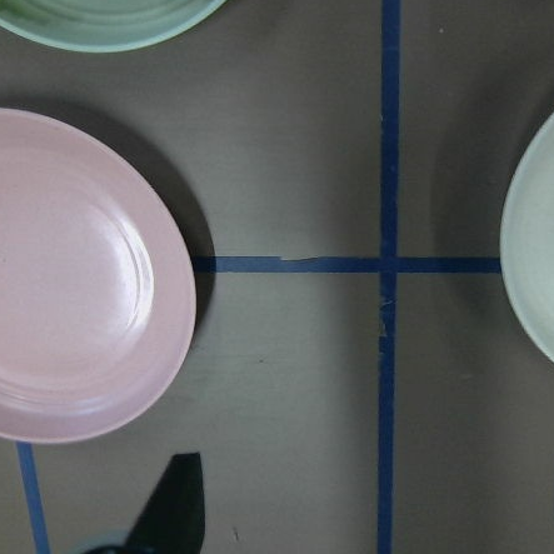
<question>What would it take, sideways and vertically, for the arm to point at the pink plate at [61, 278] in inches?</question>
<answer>left: 7.0 and up: 0.9</answer>
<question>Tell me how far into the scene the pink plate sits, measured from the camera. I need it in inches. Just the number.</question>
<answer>13.8</answer>
